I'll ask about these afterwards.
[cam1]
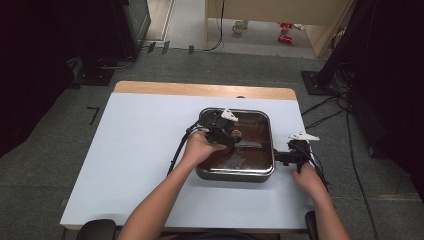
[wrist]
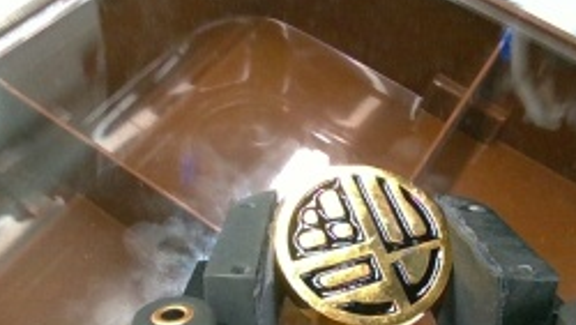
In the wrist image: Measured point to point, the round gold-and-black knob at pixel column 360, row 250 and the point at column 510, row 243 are 26 mm apart.
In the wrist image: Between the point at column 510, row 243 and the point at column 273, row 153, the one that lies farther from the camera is the point at column 273, row 153.
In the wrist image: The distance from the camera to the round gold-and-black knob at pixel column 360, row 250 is 91 mm.
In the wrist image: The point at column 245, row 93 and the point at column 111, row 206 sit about 75 mm from each other.
